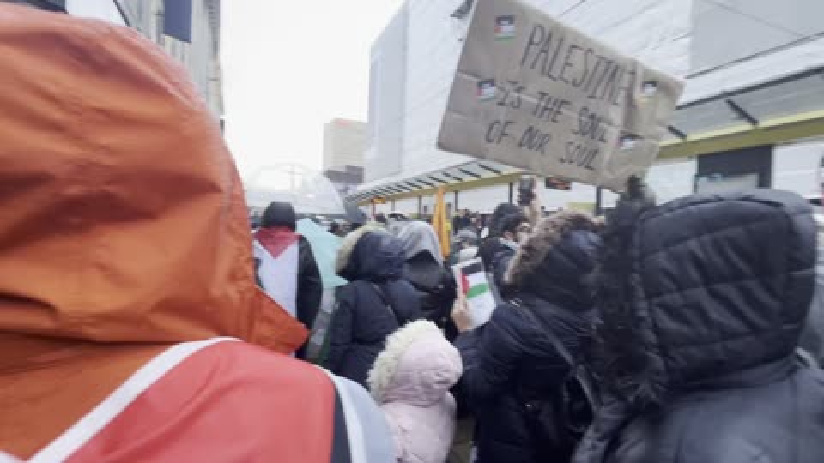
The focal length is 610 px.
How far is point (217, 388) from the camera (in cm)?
81.8
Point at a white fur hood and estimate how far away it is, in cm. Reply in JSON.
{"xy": [416, 366], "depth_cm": 173.7}
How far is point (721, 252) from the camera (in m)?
1.166
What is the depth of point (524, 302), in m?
1.849
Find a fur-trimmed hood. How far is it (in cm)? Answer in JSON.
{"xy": [558, 259], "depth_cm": 180.5}
